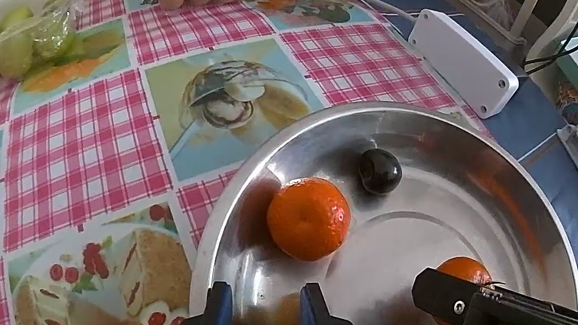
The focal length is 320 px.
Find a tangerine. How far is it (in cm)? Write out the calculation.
Location: (308, 216)
Edge pixels: (271, 237), (345, 200)
Size in the image = sqrt((345 - 271)^2 + (237 - 200)^2) = 83 px
Real size: about 3.8 cm
Distance from the camera = focal length * real size / size in the image = 320 * 3.8 / 83 = 14.7 cm
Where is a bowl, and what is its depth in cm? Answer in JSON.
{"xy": [462, 197], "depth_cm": 18.7}
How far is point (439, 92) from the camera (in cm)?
24.3
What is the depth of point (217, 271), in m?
0.131
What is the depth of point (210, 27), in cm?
25.9
